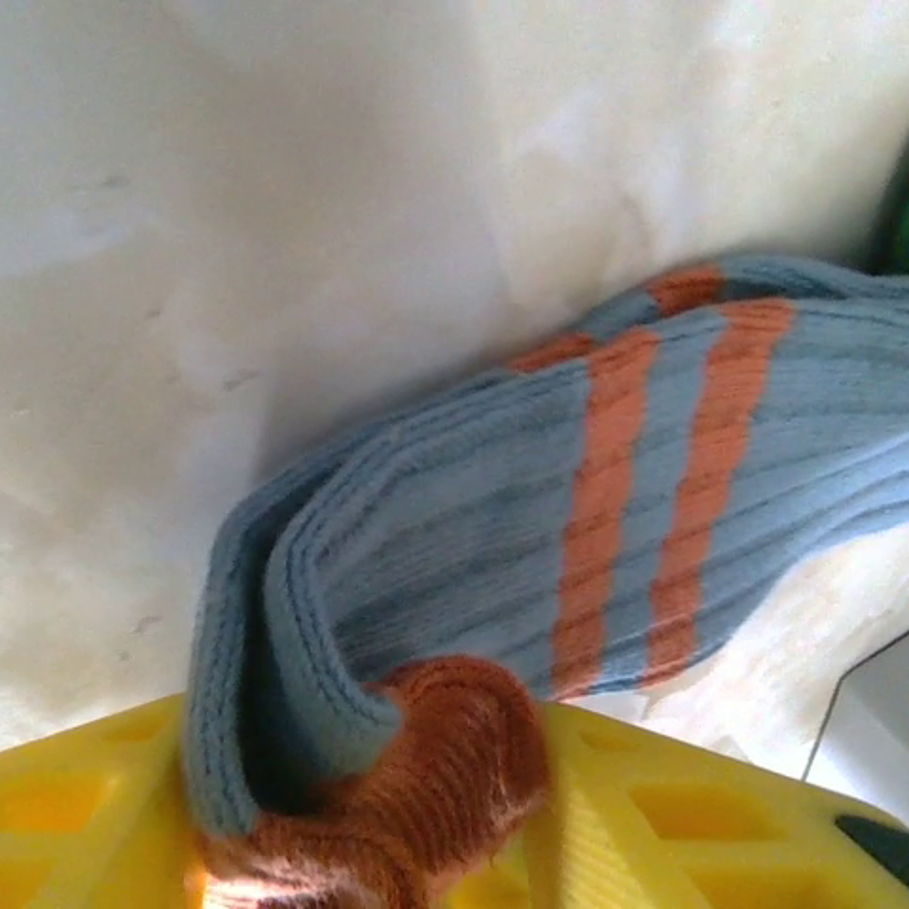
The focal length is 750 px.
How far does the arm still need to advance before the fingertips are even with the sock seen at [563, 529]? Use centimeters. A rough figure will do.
Roughly 2 centimeters ahead of the tips.
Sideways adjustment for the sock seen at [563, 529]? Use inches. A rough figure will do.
Probably 1 inch to the right.
